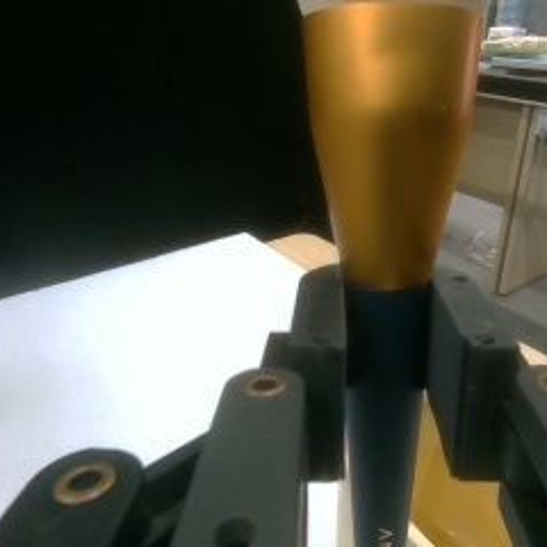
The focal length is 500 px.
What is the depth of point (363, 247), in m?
0.080
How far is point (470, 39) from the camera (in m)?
0.074
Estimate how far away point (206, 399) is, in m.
0.371
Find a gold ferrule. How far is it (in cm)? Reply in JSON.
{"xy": [390, 51], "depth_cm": 7.1}
